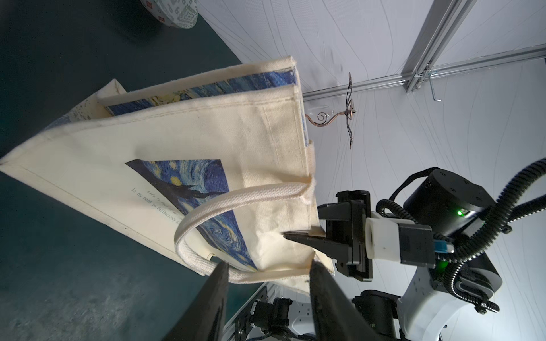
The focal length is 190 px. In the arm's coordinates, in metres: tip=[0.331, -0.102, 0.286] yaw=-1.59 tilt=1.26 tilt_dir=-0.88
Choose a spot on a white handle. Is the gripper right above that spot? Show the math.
White handle: pixel (287, 191)
Going straight down, the gripper lands at: (30, 242)
Offset right in the picture: about 0.048 m
Offset up in the picture: about 0.044 m
Picture right, in the arm's axes = (cos(yaw), sin(yaw)) = (cos(-1.59), sin(-1.59)) = (-0.019, -1.000)
Picture up, in the arm's axes = (-sin(yaw), cos(yaw)) = (1.000, -0.019)
Move = offset right * picture right + offset up * picture up = 0.048 * (-0.019, -1.000) + 0.044 * (1.000, -0.019) = (0.043, -0.049) m
Goal = tip + move = (0.331, -0.102) + (0.043, -0.049) = (0.374, -0.151) m
Length of the move = sqrt(0.043^2 + (-0.049)^2) = 0.065 m
Lined up (within 0.02 m)? 0.065 >= 0.02, so no
